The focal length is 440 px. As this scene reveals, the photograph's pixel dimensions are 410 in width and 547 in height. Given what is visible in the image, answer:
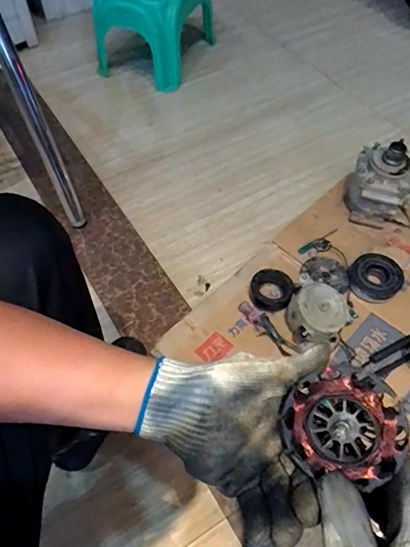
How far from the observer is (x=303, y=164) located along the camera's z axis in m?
1.184

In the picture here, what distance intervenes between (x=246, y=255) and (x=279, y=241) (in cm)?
8.1

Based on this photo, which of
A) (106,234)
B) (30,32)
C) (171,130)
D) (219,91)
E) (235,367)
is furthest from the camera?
(30,32)

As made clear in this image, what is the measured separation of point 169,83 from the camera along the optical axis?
1.427 meters

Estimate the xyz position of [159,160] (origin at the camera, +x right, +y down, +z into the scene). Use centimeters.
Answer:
(-12.4, -30.7, 120.5)

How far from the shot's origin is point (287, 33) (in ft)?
5.666

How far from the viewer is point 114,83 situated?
1441 mm

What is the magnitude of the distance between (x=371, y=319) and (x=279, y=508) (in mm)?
661

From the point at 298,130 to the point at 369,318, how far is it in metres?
0.659

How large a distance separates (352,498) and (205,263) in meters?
0.742

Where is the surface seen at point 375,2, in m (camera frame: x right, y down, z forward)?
(0.715, -1.133, 1.854)

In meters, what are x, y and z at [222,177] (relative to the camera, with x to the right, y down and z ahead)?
(0.045, -0.253, 1.160)

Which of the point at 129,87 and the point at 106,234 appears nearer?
the point at 106,234

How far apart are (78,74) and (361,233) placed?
1068 mm

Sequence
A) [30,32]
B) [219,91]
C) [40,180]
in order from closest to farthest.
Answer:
[40,180], [219,91], [30,32]

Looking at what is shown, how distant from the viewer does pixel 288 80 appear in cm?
145.2

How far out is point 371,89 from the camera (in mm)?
1444

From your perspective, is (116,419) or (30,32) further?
(30,32)

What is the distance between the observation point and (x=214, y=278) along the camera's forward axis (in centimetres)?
94.7

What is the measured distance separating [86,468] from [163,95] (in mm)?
1118

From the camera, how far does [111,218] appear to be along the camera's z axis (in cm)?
105.4

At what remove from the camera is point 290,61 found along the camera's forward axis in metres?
1.535

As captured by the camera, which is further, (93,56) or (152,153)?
(93,56)
